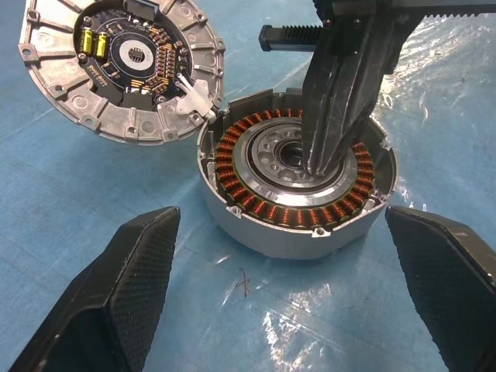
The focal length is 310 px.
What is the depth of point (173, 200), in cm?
16.1
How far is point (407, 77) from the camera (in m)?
0.229
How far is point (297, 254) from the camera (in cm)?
12.8
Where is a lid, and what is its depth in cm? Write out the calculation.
Pixel: (132, 69)
Edges: (29, 72), (222, 72)
Apparent size = 222 - 29 = 193 px
True size ≈ 8.7 cm
Depth = focal length × true size / apparent size = 310 × 8.7 / 193 = 14.0 cm
